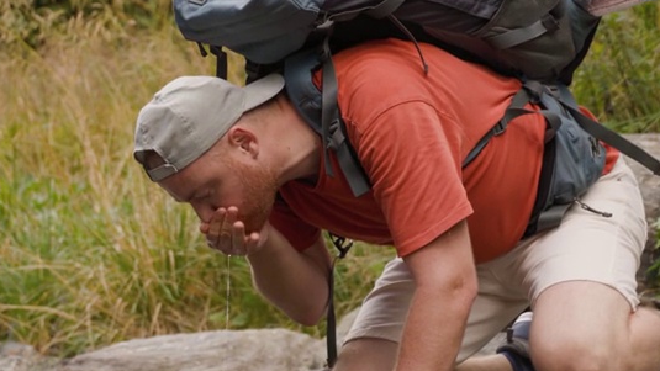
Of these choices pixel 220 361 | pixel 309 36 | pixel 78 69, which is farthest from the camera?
pixel 78 69

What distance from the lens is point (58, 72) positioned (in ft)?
23.5

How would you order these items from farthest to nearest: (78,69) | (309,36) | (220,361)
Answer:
(78,69)
(220,361)
(309,36)

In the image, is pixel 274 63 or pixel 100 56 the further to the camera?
pixel 100 56

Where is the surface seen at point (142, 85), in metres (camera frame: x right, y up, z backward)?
(-0.90, 0.48, -7.02)

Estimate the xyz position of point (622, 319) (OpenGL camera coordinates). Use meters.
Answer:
(0.70, -0.32, -3.58)

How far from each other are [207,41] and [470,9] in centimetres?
60

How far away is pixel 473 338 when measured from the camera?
3945 millimetres

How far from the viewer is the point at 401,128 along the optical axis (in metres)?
3.07

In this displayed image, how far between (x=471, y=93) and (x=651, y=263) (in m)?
1.93

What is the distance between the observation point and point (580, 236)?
144 inches

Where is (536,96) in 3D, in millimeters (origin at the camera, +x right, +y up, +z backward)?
(489, 212, -3569)

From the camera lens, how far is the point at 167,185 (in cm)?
325

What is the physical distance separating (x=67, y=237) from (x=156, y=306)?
1.99 ft

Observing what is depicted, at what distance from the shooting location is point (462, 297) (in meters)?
3.12

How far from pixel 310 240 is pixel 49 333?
8.15ft

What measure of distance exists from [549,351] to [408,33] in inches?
33.3

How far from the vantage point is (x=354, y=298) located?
18.1 feet

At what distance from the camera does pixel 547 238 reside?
370 cm

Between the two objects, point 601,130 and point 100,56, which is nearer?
point 601,130

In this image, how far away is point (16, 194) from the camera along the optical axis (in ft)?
21.7

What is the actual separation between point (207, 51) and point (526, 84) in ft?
2.52

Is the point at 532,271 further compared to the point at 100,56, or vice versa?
the point at 100,56
